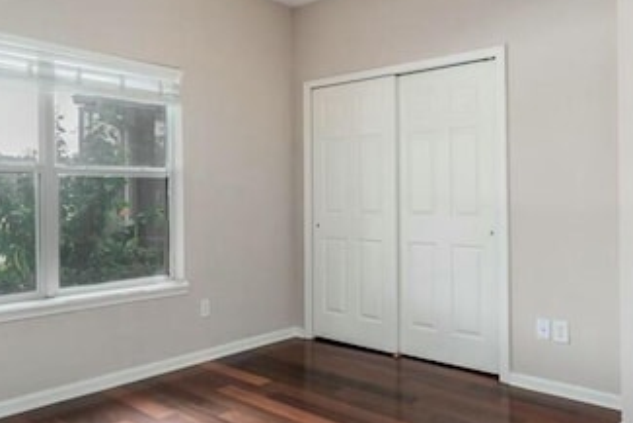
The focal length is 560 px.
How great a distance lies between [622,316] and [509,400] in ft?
2.65

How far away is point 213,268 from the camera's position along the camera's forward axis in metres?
3.92

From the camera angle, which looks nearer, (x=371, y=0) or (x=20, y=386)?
(x=20, y=386)

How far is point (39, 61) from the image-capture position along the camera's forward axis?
296 cm

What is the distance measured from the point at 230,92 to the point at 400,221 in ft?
5.09

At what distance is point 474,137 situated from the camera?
12.2 ft

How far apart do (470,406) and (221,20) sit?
299 centimetres

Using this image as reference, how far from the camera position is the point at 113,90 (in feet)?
10.9

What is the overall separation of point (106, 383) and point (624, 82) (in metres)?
3.22

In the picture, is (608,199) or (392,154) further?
(392,154)

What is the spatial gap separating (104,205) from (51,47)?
100 cm

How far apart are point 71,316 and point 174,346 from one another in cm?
79

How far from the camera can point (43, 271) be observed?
306cm

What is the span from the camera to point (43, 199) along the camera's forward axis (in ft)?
9.99

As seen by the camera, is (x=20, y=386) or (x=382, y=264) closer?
(x=20, y=386)

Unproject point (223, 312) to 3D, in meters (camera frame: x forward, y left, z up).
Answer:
(4.01, 0.70, -0.73)

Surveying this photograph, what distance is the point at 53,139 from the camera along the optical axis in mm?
3083

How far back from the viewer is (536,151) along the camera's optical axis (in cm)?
345

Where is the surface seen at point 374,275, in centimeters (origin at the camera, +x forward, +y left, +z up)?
(420, -41, -47)

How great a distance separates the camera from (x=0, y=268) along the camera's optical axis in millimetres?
2909

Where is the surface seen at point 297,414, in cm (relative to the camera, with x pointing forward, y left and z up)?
(300, 12, -107)

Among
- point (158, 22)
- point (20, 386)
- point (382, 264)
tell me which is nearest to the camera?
point (20, 386)

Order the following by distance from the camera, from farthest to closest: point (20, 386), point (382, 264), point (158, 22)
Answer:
point (382, 264), point (158, 22), point (20, 386)
